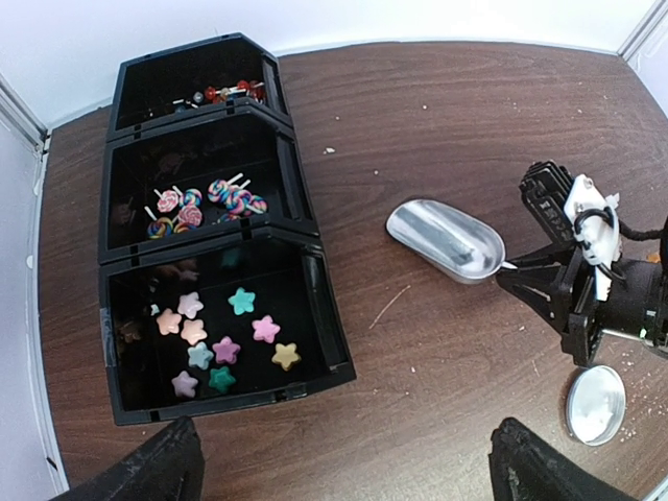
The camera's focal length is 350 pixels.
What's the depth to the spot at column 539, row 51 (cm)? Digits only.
47.7
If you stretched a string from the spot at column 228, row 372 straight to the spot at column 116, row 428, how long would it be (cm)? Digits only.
13.3
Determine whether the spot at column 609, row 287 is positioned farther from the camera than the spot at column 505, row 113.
No
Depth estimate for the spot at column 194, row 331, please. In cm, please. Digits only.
28.0
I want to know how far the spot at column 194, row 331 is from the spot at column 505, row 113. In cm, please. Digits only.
45.1
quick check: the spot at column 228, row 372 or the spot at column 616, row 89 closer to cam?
spot at column 228, row 372
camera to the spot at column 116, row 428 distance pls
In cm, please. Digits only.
25.6
